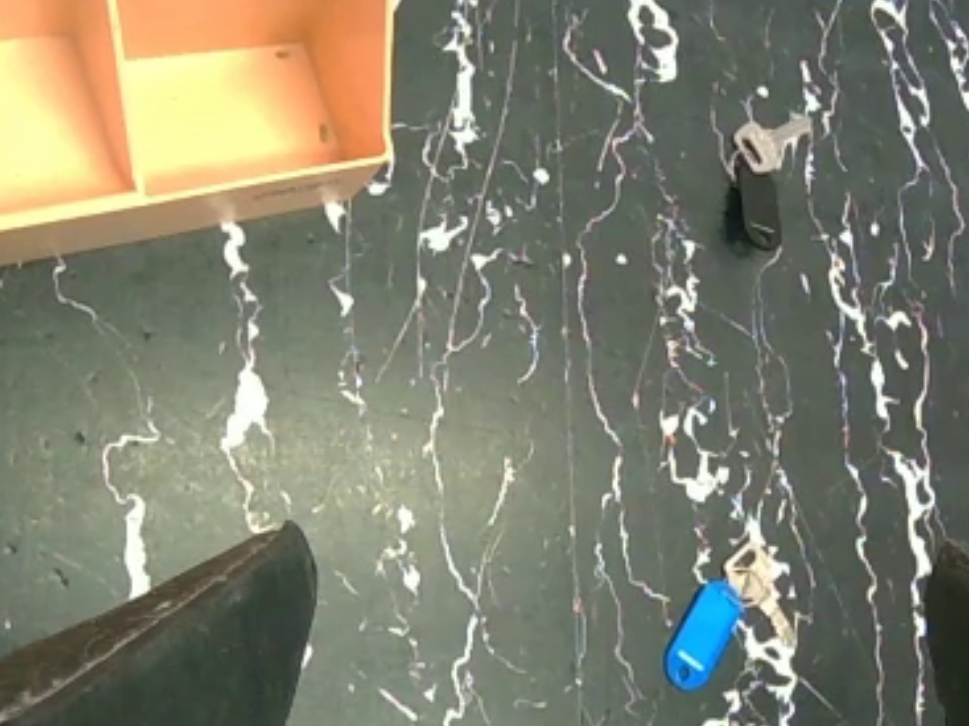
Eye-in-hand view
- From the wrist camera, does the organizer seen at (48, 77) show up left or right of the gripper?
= left
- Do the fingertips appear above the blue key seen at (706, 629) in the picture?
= Yes
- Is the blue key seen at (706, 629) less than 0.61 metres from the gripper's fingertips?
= Yes
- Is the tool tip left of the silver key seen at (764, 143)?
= Yes
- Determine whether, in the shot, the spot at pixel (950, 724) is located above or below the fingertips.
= Below
